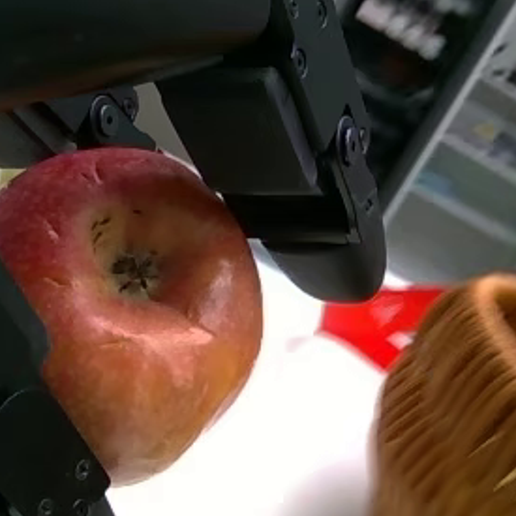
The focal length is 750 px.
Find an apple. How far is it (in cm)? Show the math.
Position in the image: (122, 250)
Edge pixels: (71, 155), (202, 431)
Apparent size = √((202 - 71)² + (431 - 155)²) = 306 px
Physical size ≈ 5.6 cm
Depth = focal length × physical size / apparent size = 750 × 5.6 / 306 = 13.7 cm
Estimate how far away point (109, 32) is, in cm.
7.5
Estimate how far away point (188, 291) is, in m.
0.137
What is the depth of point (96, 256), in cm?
13.0
